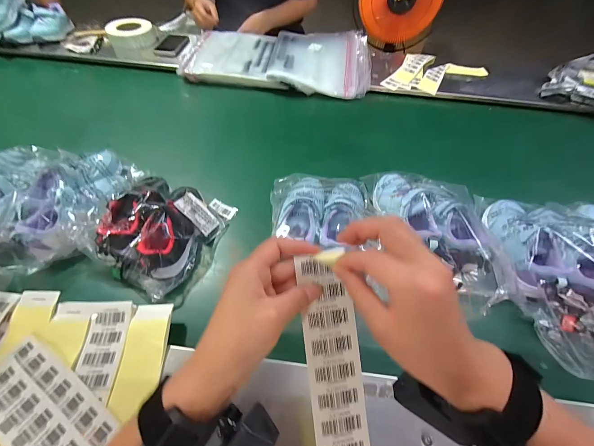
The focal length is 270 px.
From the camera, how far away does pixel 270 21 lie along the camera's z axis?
960 millimetres

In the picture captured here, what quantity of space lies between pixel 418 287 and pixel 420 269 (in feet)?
0.043

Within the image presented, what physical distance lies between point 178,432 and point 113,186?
454 mm

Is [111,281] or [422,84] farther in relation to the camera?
[422,84]

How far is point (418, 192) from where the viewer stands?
1.578 feet

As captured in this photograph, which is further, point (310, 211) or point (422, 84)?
point (422, 84)

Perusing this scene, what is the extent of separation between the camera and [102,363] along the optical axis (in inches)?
13.58

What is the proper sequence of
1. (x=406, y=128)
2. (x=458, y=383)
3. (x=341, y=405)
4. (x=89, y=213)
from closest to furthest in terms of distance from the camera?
(x=458, y=383), (x=341, y=405), (x=89, y=213), (x=406, y=128)

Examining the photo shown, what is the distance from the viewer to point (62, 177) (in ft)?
1.522

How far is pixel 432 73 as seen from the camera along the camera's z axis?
842 mm

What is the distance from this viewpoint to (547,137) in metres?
0.774

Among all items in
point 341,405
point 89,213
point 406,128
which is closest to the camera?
point 341,405

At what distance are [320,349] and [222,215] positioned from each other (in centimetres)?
34.7

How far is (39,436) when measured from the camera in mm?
298

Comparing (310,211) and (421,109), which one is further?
(421,109)

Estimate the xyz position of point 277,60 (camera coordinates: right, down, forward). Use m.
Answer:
(-0.057, -0.465, 0.785)

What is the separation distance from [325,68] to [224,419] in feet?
2.825

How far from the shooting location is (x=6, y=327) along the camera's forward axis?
0.362 m

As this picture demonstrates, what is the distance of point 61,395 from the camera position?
321 mm

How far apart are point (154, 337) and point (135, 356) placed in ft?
0.095

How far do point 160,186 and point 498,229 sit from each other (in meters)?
0.626

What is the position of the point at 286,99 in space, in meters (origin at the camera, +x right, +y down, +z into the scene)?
(-0.031, -0.352, 0.779)

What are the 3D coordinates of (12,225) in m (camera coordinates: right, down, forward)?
(-0.443, 0.004, 0.419)
